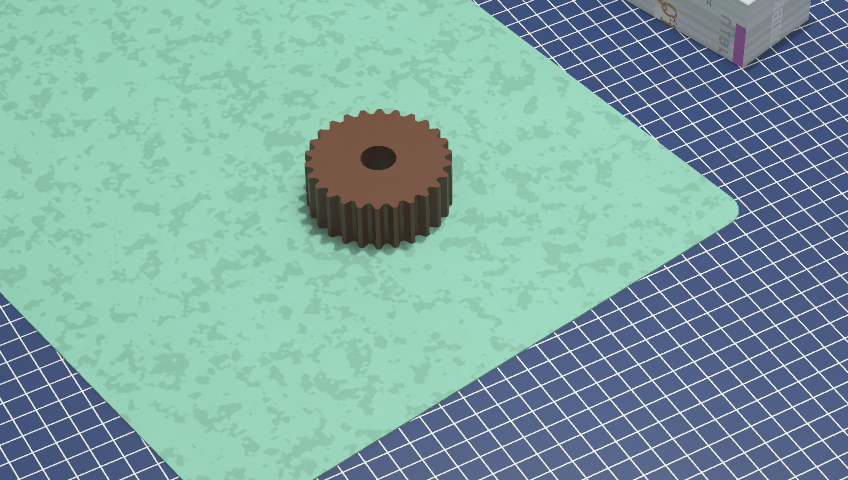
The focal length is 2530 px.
Q: Pixel (573, 216) — depth?
(A) 179.4 cm
(B) 105.2 cm
A: B
Q: The gear at (378, 178) — depth?
(A) 103.6 cm
(B) 172.8 cm
A: A
Q: Pixel (404, 149) — depth?
(A) 53.2 cm
(B) 27.0 cm
(C) 104.9 cm
A: C
